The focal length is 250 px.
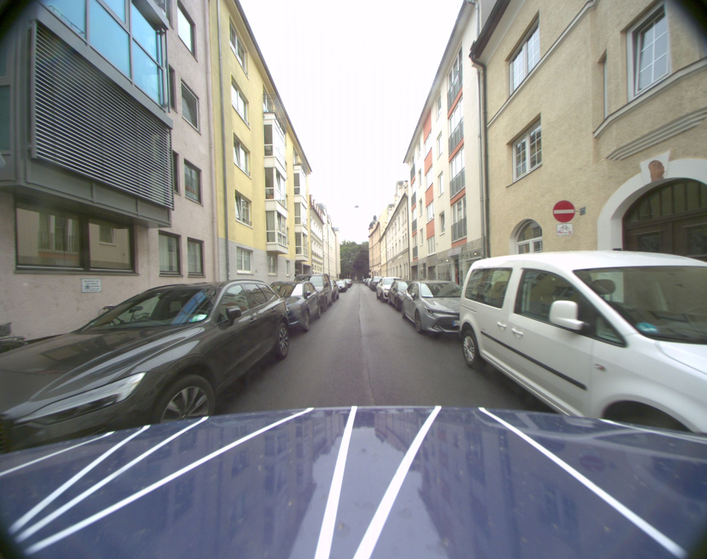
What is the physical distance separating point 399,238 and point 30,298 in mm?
34162

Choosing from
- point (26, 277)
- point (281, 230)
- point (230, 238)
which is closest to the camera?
point (26, 277)

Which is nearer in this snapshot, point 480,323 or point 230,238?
point 480,323

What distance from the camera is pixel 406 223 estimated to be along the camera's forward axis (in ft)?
99.4

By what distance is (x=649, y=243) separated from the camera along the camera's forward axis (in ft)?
18.8

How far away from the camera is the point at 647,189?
16.1ft

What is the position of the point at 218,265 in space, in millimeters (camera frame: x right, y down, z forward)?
(-5587, -683, 10158)

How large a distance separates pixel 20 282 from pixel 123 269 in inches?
87.0

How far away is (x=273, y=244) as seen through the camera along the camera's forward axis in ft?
50.6

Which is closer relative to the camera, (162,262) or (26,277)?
(26,277)

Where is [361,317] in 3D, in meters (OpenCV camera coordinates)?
(0.27, 1.51, 10.62)

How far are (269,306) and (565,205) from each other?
24.9 ft

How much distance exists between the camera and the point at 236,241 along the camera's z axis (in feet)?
38.4

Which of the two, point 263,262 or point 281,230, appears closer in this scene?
point 263,262

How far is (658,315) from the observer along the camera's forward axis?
2728 millimetres

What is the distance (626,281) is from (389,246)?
1811 inches

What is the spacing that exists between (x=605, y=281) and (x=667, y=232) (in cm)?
478

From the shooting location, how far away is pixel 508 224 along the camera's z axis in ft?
31.6

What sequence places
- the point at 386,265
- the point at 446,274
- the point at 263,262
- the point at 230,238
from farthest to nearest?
the point at 386,265 → the point at 446,274 → the point at 263,262 → the point at 230,238

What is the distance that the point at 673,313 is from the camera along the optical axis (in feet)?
8.77

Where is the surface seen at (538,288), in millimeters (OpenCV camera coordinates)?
(1970, 71, 2667)

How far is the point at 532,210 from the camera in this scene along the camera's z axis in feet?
27.0

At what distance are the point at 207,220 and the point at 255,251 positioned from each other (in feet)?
14.3
